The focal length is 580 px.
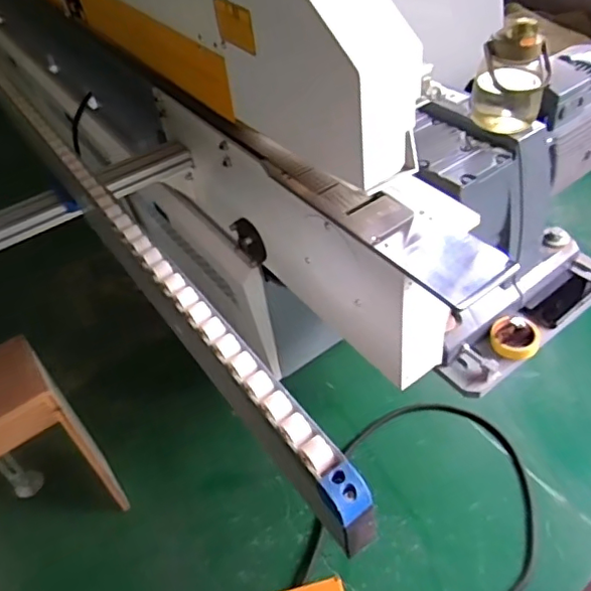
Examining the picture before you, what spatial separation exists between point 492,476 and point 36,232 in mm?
1291

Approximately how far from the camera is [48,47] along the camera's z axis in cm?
218.9

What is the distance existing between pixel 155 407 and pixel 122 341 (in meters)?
0.215

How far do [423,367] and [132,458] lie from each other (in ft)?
3.230

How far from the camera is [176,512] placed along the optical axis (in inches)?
63.59

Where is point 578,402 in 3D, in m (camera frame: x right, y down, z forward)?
(0.946, 0.354, 1.934)

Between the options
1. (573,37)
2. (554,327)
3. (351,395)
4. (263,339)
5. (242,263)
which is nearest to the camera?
(554,327)

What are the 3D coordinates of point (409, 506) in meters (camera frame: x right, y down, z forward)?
(0.294, 0.539, 1.529)

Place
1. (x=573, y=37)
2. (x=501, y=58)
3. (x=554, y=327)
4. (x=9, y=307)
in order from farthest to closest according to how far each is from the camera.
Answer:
(x=573, y=37) > (x=9, y=307) > (x=554, y=327) > (x=501, y=58)

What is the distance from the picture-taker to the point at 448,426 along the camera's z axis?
166.7 centimetres

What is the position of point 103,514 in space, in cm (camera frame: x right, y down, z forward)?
(-52.1, 59.3, 165.9)

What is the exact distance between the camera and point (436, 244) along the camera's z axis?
880 millimetres

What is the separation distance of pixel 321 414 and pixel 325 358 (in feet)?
0.542

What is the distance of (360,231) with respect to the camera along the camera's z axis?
0.909 meters

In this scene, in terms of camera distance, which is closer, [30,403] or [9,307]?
[30,403]

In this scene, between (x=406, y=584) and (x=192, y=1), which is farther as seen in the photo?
(x=406, y=584)

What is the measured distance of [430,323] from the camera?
0.979 metres

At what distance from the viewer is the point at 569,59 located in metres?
1.110

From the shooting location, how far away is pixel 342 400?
5.862 ft

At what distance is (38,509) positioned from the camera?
1.686 metres

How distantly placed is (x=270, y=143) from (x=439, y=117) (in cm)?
32.9

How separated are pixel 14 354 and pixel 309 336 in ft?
2.201

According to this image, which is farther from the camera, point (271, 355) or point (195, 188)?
point (271, 355)
